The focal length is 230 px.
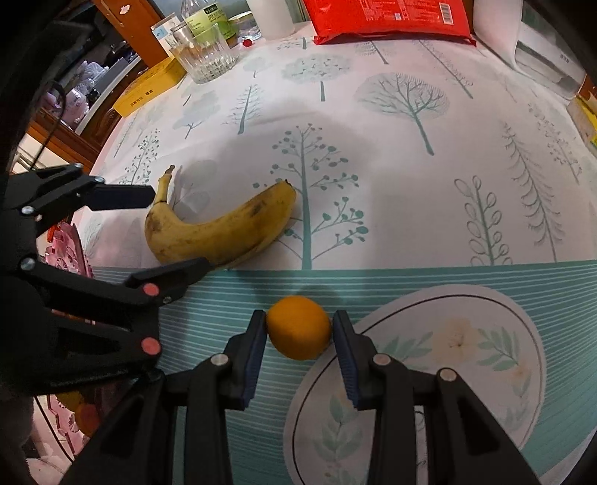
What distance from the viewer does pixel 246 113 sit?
0.661 ft

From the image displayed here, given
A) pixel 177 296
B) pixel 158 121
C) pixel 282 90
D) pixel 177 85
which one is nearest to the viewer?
pixel 177 296

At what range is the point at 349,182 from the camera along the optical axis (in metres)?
0.152

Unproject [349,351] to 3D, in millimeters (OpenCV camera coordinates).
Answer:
(20, 39, 85)

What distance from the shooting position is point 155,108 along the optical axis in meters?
0.284

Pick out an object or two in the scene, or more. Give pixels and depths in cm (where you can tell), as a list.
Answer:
- empty cut-glass tumbler [203, 56]
- red packet [388, 18]
- yellow box [149, 87]: 28.2 cm

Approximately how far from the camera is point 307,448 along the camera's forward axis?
4.33 inches

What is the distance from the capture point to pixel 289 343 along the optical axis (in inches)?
4.20

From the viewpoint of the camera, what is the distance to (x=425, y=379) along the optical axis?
6.8 centimetres

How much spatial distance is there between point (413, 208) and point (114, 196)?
0.661ft

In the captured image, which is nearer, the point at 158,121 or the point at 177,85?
the point at 158,121

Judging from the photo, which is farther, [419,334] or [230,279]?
[230,279]

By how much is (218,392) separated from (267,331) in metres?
0.053

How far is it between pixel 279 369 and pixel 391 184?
5.66 inches

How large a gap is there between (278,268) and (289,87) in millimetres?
201

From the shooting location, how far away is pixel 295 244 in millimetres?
149

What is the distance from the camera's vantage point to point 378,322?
124 mm

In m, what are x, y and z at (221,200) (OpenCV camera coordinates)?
(-0.063, -0.045, 0.174)
